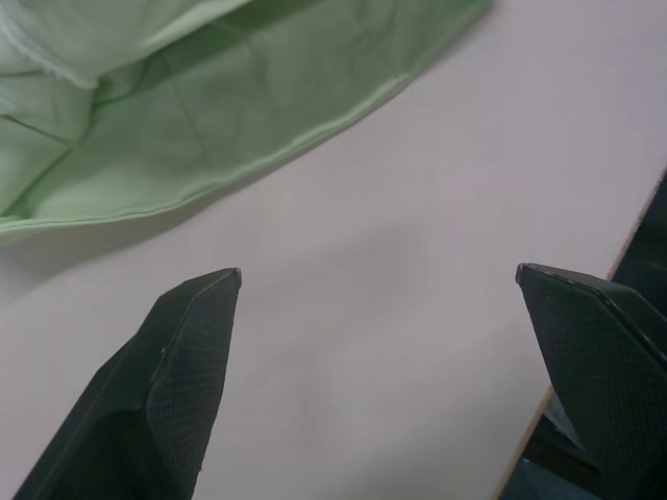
What distance is there between the spot at (x=452, y=136) and the spot at (x=435, y=110)? Use centimeters. Answer in JSON.
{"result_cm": 1.4}

Estimate how far from the lens the spot at (x=452, y=136) is. Use centimeters. Answer in JSON.
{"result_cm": 17.0}

How far away does the spot at (x=435, y=110) sit from the point where this was shot? Use centimeters. Answer in JSON.
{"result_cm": 17.3}

Let me know the depth of the spot at (x=231, y=142). Use centimeters. Answer in JSON.
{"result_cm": 18.5}

Is the camera more than 30 cm away from the spot at (x=448, y=101)? Answer in JSON.
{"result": false}

Please tell me the depth of the spot at (x=41, y=208) as seen from the camera. Use centimeters. Answer in JSON.
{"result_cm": 19.7}

Report the depth value at the spot at (x=462, y=94). Use centimeters. Answer in JSON.
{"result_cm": 17.2}

From this vantage point, how far off is the spot at (x=246, y=171)? Use centimeters. Answer in JSON.
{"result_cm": 18.7}

